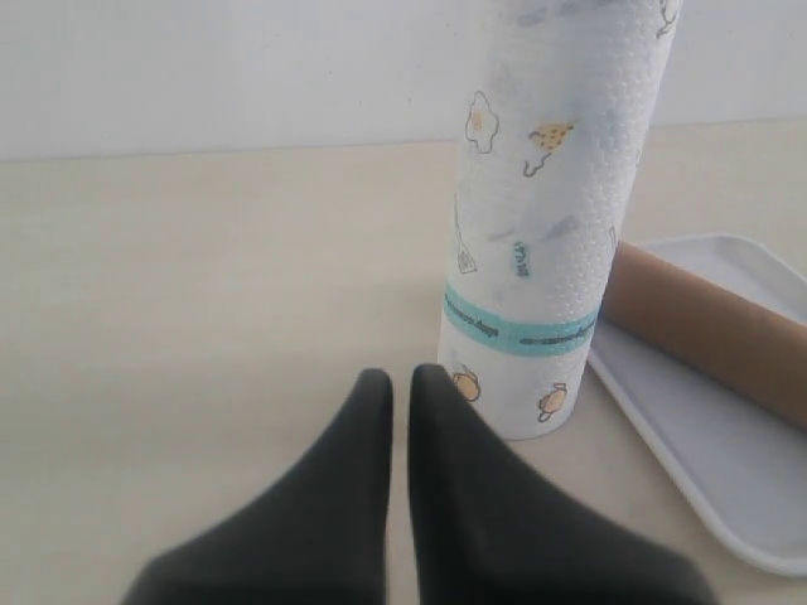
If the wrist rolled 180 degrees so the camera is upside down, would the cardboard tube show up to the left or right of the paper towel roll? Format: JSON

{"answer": "left"}

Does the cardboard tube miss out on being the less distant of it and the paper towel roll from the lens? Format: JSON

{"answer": "yes"}

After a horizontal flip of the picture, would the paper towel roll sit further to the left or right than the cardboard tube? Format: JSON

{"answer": "right"}

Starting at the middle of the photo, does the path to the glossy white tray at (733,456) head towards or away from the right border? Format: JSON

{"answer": "towards"}

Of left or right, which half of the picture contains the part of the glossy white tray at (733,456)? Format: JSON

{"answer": "right"}

